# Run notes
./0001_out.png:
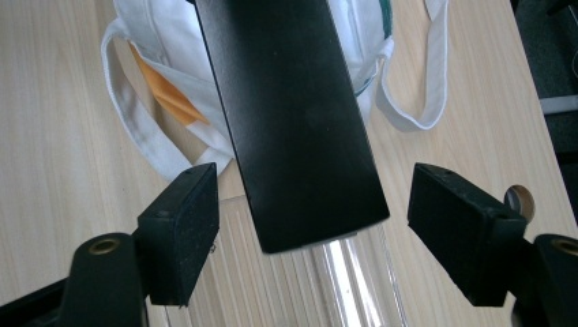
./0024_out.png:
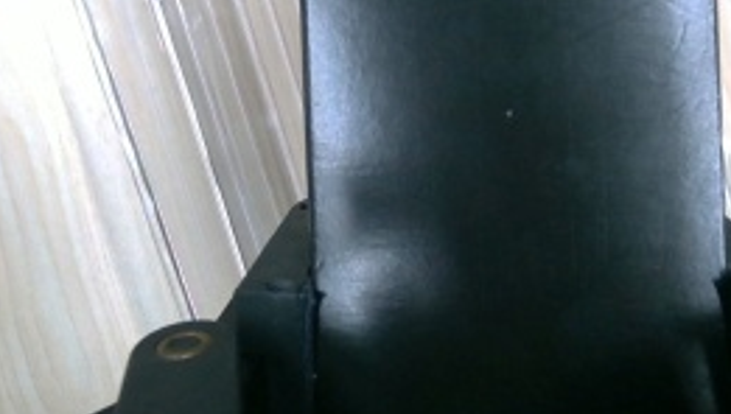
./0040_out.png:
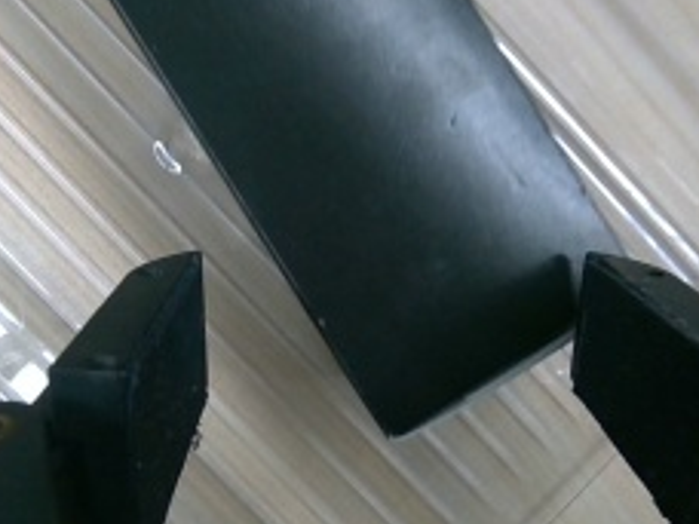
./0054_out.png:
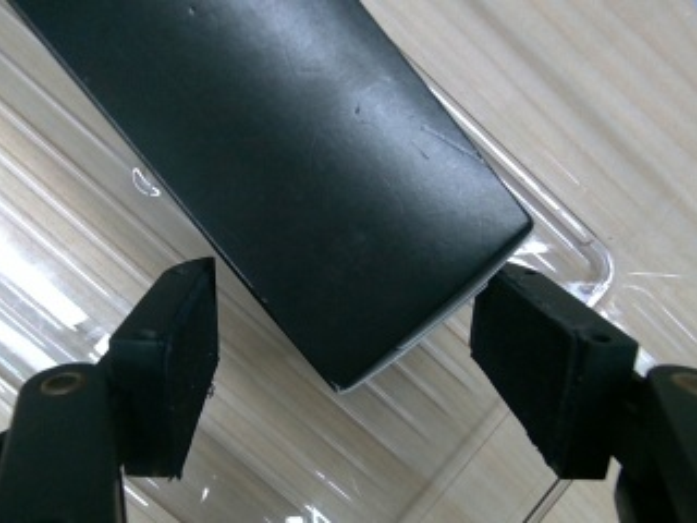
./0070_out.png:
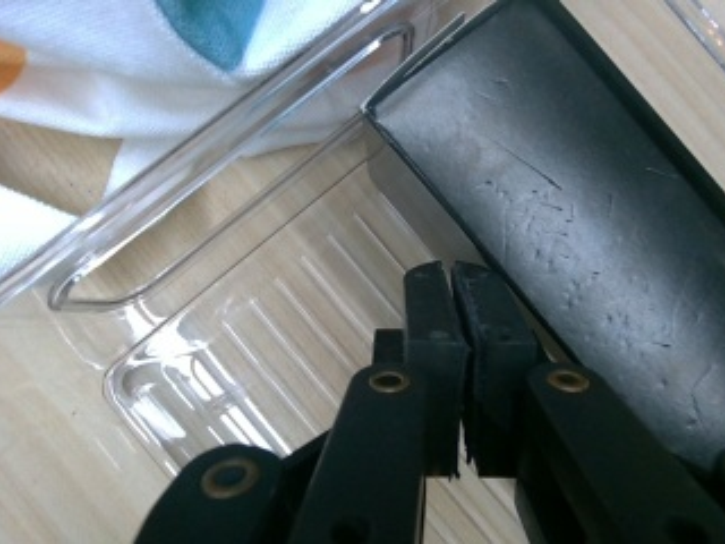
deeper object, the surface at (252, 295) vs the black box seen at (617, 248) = The surface at (252, 295)
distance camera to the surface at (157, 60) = 102 mm
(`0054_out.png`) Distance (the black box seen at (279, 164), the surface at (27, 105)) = 92 mm
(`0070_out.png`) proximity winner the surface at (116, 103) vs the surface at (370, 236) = The surface at (116, 103)
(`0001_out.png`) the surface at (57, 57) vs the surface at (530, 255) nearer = The surface at (530, 255)
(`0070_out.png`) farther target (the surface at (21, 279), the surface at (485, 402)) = The surface at (21, 279)
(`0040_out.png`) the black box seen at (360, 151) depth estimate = 123 mm
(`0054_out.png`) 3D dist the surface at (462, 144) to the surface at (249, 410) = 97 mm
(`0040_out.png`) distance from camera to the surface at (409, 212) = 125 mm
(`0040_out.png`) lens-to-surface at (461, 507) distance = 166 mm
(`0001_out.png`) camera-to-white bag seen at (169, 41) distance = 241 mm
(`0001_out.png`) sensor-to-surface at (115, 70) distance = 206 mm
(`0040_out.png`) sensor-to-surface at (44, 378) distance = 154 mm
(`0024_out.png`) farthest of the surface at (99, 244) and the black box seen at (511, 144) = The surface at (99, 244)
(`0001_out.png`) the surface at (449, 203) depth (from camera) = 80 mm
